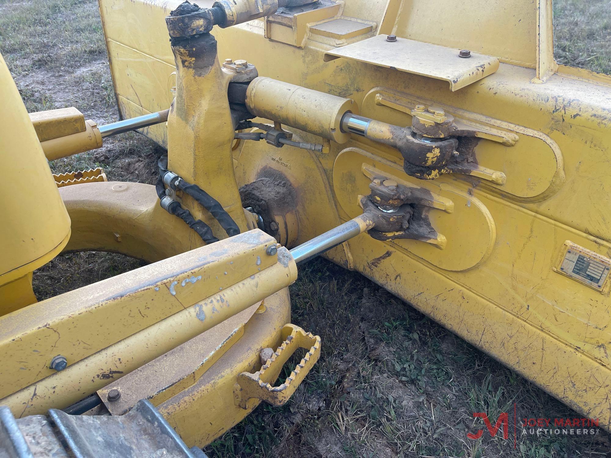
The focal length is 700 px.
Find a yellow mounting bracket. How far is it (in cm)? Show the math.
Position in the image: (419, 209)
Edges: (363, 163), (446, 240)
Span in the image = √((446 − 363)² + (240 − 163)²) = 113 px
Actual span ≈ 36.2 cm
Distance = focal length × actual span ÷ span in the image = 700 × 36.2 ÷ 113 = 224.2 cm
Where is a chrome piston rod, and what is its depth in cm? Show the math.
Position in the image: (332, 238)
Edges: (292, 257), (372, 218)
Span in the image = √((372 − 292)² + (257 − 218)²) = 89 px
Actual span ≈ 26.6 cm
Distance = focal length × actual span ÷ span in the image = 700 × 26.6 ÷ 89 = 209.2 cm
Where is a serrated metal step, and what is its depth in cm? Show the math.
Position in the image: (80, 177)
Edges: (55, 180), (105, 174)
Span in the image = √((105 − 55)² + (180 − 174)²) = 50 px
Actual span ≈ 20.2 cm
Distance = focal length × actual span ÷ span in the image = 700 × 20.2 ÷ 50 = 282.8 cm
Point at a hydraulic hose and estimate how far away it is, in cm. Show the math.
Position in the image: (184, 214)
Edges: (155, 184), (213, 242)
Span in the image = √((213 − 155)² + (242 − 184)²) = 82 px
Actual span ≈ 27.3 cm
Distance = focal length × actual span ÷ span in the image = 700 × 27.3 ÷ 82 = 233.0 cm
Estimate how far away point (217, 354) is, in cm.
199.4
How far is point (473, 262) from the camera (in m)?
2.18
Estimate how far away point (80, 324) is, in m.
1.54
